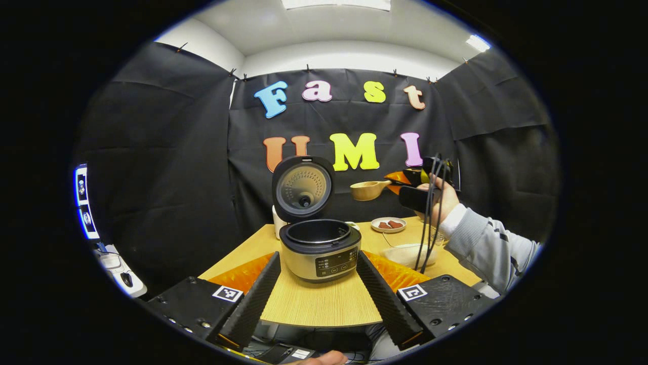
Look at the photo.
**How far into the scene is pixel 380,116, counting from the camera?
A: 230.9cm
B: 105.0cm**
B: 105.0cm

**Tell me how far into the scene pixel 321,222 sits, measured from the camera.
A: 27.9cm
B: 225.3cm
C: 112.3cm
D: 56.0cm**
D: 56.0cm

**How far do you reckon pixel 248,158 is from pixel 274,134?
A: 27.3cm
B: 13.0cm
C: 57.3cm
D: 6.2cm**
A: 27.3cm

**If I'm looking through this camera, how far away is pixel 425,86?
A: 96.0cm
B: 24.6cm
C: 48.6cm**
A: 96.0cm

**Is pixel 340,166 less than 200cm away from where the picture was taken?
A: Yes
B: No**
A: Yes

